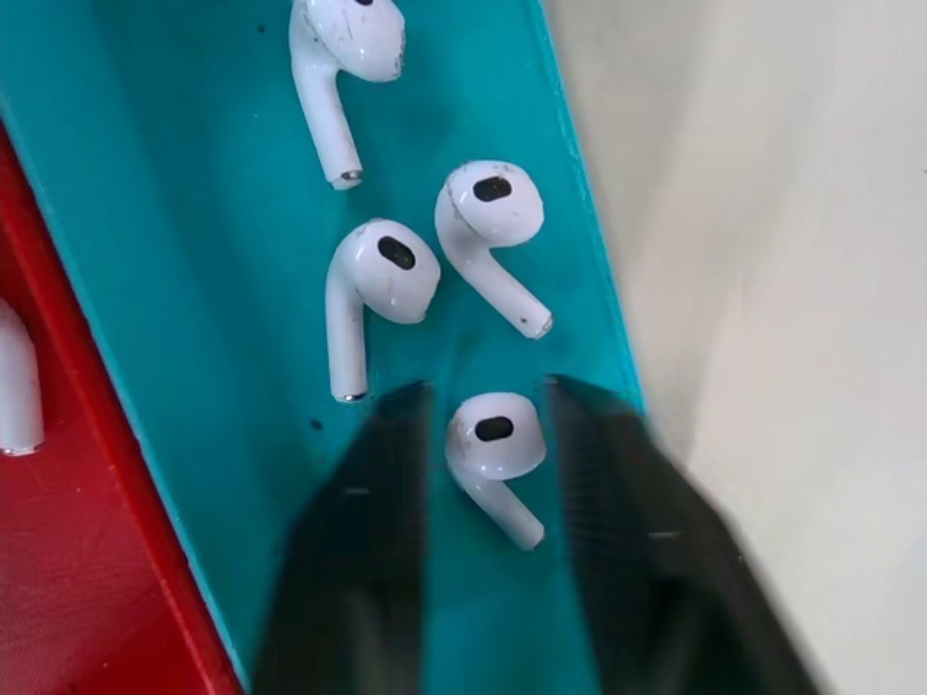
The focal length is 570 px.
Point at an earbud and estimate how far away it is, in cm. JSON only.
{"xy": [494, 445], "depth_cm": 10.5}
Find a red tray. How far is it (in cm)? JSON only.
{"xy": [105, 616], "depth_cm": 11.4}
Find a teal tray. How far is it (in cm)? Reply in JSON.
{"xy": [152, 116], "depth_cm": 9.8}
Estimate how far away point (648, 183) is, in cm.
11.5
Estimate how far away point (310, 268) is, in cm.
10.7
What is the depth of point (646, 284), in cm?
11.9
